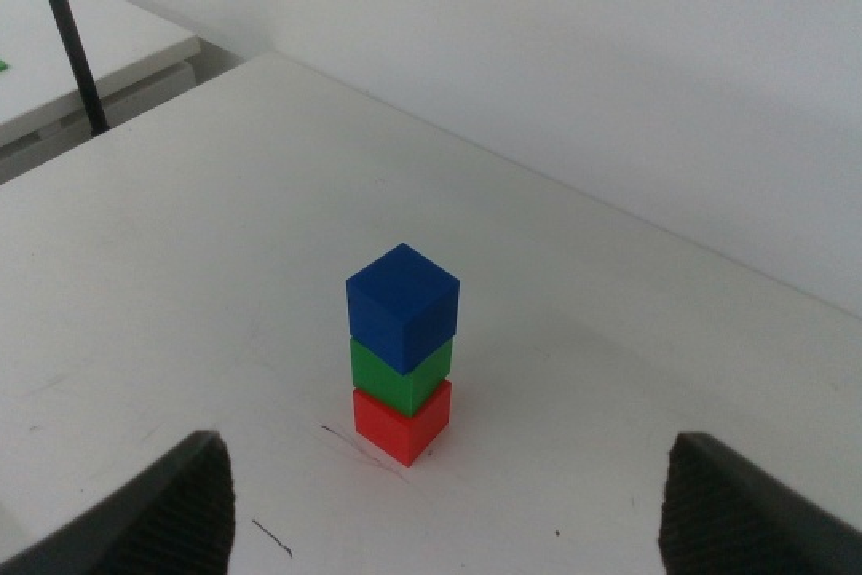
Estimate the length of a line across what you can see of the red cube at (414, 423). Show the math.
Actual span ≈ 6.7 cm
Opposite edges: (356, 429), (448, 421)
Span in pixels = √((448 - 356)² + (429 - 421)²) = 92 px
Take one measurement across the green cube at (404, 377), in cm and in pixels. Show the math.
Actual span ≈ 6.1 cm
Opposite edges: (353, 377), (444, 377)
Span in pixels = 444 - 353 = 91 px
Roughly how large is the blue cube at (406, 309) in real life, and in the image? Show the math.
Actual span ≈ 7.3 cm
Opposite edges: (357, 271), (447, 341)
Span in pixels = √((447 - 357)² + (341 - 271)²) = 114 px
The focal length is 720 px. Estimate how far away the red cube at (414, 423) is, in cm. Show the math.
Depth = focal length × actual span / span in pixels = 720 × 6.7 / 92 = 52.4 cm
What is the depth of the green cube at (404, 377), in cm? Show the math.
Depth = focal length × actual span / span in pixels = 720 × 6.1 / 91 = 48.3 cm
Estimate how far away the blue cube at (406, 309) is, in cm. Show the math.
Depth = focal length × actual span / span in pixels = 720 × 7.3 / 114 = 46.1 cm
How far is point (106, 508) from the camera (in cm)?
8.9
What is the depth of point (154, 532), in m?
0.086
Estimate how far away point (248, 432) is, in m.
0.533
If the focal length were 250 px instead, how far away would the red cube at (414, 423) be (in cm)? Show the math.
Depth = focal length × actual span / span in pixels = 250 × 6.7 / 92 = 18.2 cm
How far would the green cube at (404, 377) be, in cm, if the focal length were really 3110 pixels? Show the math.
Depth = focal length × actual span / span in pixels = 3110 × 6.1 / 91 = 208.5 cm
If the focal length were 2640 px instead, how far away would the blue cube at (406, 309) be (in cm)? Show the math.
Depth = focal length × actual span / span in pixels = 2640 × 7.3 / 114 = 169.1 cm
